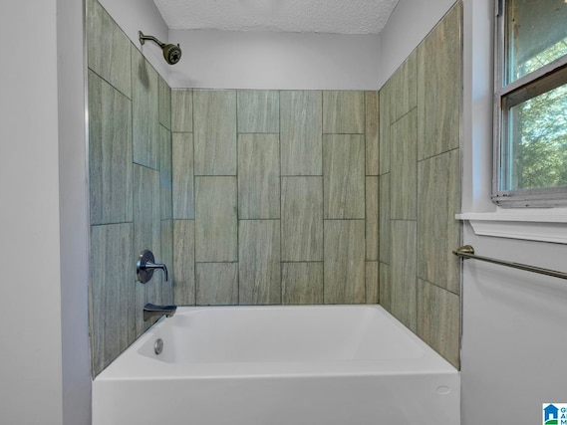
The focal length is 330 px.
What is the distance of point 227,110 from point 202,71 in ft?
1.00

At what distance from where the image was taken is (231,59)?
2.12 meters

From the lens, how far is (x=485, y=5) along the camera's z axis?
1140mm

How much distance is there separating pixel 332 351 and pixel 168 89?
1950 millimetres

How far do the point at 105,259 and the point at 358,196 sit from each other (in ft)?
5.02

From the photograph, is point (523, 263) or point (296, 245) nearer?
point (523, 263)

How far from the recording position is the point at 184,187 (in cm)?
212

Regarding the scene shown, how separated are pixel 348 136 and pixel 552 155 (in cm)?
132

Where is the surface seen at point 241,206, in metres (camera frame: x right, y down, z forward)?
(-0.28, -0.04, 2.14)

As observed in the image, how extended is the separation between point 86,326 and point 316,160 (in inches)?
61.2

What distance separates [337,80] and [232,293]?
1572mm

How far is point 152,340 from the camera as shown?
64.6 inches

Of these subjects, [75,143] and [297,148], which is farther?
[297,148]

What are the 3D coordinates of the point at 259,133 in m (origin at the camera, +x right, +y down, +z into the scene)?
(-0.16, -0.52, 2.13)

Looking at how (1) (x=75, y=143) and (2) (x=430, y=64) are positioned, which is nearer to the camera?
(1) (x=75, y=143)

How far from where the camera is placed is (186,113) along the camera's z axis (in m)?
2.11

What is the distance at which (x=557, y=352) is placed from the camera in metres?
0.83

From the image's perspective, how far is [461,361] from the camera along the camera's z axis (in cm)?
122

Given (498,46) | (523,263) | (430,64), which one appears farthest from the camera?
(430,64)

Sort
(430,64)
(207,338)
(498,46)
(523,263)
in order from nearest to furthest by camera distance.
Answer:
(523,263) → (498,46) → (430,64) → (207,338)

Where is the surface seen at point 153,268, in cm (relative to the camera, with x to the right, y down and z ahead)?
(-67, 29, 168)

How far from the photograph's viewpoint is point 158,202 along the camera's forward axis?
1875 mm

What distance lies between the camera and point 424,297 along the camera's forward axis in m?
1.52
